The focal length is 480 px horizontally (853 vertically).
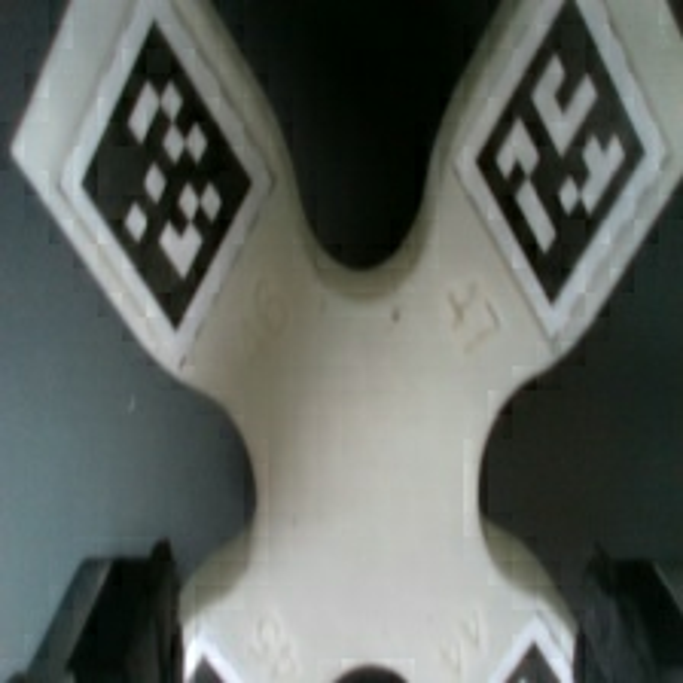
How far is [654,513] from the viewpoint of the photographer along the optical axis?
13.0 centimetres

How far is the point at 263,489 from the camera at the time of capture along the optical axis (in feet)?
0.306

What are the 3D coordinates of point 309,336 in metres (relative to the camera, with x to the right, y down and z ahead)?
(-0.007, 0.000, 0.087)

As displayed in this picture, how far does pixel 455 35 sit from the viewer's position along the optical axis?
106mm

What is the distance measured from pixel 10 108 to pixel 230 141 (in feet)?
0.214

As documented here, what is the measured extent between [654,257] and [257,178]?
3.80 inches

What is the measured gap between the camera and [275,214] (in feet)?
0.267

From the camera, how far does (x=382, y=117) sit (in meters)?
0.109

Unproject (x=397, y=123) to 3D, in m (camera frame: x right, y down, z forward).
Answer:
(0.012, -0.027, 0.109)

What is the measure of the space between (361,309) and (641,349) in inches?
3.15

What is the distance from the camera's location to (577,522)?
0.427 feet

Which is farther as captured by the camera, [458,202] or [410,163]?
[410,163]

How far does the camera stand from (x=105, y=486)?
127 mm

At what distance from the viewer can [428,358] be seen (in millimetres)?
89

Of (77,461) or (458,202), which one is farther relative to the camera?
(77,461)

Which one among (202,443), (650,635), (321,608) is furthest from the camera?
(202,443)

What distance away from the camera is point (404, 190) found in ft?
0.368

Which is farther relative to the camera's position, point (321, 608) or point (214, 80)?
point (321, 608)

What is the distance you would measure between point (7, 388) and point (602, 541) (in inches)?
6.16

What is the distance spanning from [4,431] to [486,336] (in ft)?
0.390

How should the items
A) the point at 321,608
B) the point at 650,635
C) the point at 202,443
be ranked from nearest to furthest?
1. the point at 650,635
2. the point at 321,608
3. the point at 202,443

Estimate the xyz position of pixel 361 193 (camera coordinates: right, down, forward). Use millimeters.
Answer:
(4, -19, 112)

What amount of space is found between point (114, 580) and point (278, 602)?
1.36 inches
